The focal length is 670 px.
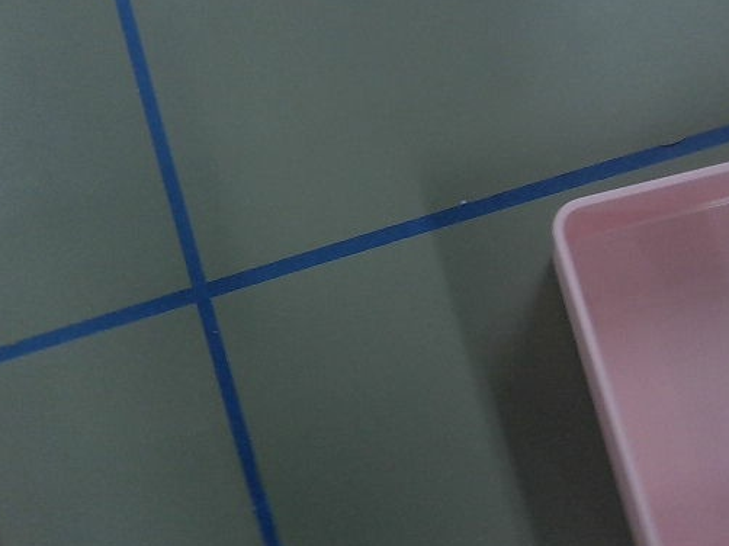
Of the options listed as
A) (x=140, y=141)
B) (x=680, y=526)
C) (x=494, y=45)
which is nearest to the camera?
(x=680, y=526)

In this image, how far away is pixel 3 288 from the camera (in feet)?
1.51

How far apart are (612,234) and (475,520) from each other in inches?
7.48

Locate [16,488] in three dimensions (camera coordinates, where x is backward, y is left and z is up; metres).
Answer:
(-0.451, 0.226, -0.141)

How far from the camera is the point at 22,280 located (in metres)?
0.46

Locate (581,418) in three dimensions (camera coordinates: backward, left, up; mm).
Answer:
(-396, -129, -87)

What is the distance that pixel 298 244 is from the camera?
1.412 feet

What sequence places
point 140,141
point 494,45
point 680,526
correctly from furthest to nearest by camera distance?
point 140,141, point 494,45, point 680,526

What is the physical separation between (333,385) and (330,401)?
0.01m

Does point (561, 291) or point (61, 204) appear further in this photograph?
point (61, 204)

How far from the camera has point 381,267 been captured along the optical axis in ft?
1.38

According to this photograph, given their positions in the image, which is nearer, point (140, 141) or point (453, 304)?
point (453, 304)

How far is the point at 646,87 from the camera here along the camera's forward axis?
401 mm

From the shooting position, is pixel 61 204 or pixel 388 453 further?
pixel 61 204

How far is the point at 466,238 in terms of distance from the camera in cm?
41.3

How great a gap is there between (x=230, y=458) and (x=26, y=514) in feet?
0.47

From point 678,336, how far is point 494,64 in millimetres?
199

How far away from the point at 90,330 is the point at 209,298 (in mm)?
83

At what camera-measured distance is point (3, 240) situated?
461 millimetres

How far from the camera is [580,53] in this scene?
40.8cm

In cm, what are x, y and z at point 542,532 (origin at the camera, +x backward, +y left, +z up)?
(-39.7, -10.5, -15.3)

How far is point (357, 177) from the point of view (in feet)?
1.40

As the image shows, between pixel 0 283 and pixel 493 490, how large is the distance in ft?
1.14
